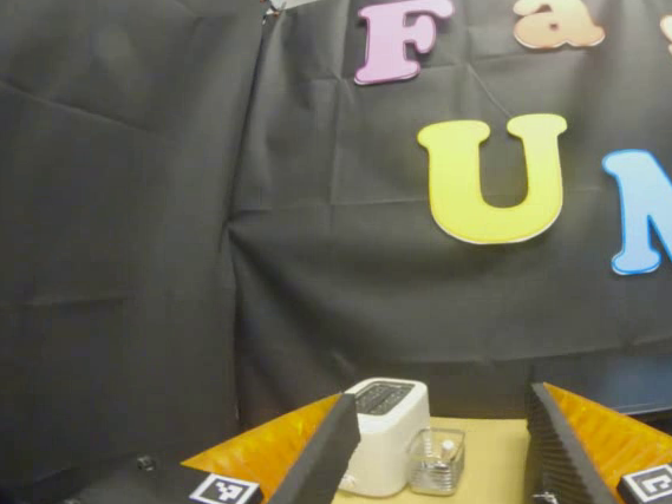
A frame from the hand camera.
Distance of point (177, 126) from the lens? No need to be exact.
approximately 85 centimeters
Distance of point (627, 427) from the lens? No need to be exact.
approximately 8 centimeters
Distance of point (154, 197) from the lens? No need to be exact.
approximately 79 centimeters
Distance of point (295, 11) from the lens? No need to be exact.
approximately 115 centimeters
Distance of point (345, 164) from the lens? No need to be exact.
approximately 96 centimeters
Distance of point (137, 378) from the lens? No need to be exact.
approximately 70 centimeters
